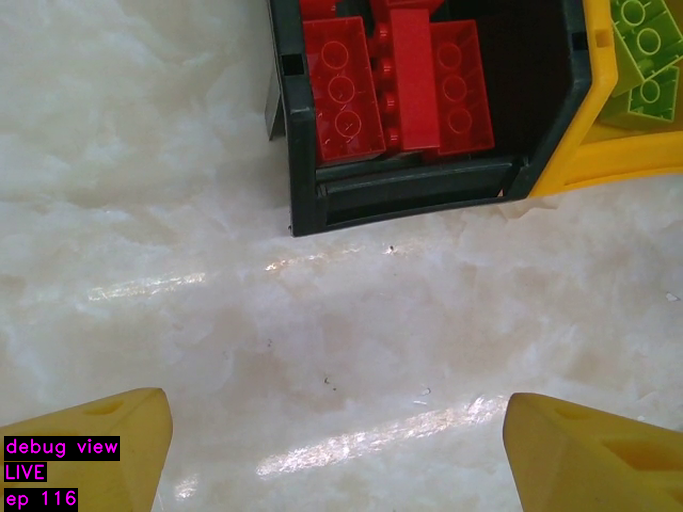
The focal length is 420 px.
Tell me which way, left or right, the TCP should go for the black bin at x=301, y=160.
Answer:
Left
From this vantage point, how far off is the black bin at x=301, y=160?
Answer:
15.3 cm
